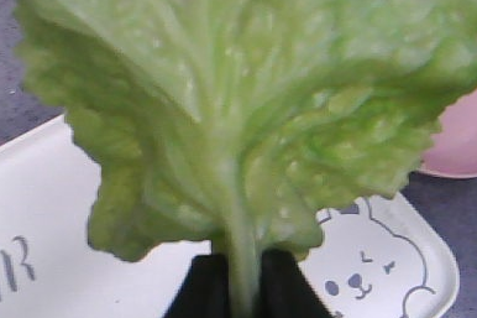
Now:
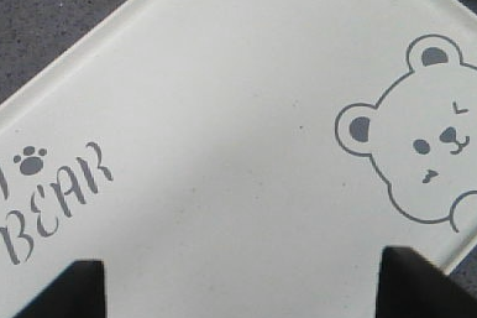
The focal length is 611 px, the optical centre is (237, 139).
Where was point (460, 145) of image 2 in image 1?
[364, 291]
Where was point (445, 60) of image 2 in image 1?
[357, 212]
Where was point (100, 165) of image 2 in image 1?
[25, 261]
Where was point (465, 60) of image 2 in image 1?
[373, 215]
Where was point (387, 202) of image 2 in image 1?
out of view
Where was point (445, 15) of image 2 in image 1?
hidden
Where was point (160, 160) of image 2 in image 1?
[88, 265]
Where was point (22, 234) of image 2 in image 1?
out of view
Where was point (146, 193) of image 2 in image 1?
[69, 298]
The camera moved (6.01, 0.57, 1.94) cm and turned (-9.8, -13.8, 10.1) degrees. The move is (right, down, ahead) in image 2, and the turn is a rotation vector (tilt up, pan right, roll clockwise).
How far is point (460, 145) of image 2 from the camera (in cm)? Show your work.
Match in image 1: (364, 291)
Lens distortion: small
Without the rotation = (364, 291) rotated by (9.8, 13.8, -10.1) degrees = (541, 153)
Shift in x = 541 - 460 = 81 px
Pixels from centre = 541 - 237 = 304 px
Depth = (focal length × move right - pixels from centre × move ahead) / shift = (611 × 6.01 - 304 × 1.94) / 81 = (3672.11 - 589.76) / 81 = 3082.35 / 81 = 38.1 cm
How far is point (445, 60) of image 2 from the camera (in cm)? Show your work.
Match in image 1: (357, 212)
Lens distortion: small
Without the rotation = (357, 212) rotated by (9.8, 13.8, -10.1) degrees = (522, 71)
Shift in x = 522 - 445 = 77 px
Pixels from centre = 522 - 237 = 285 px
Depth = (focal length × move right - pixels from centre × move ahead) / shift = (611 × 6.01 - 285 × 1.94) / 77 = (3672.11 - 552.9) / 77 = 3119.21 / 77 = 40.5 cm
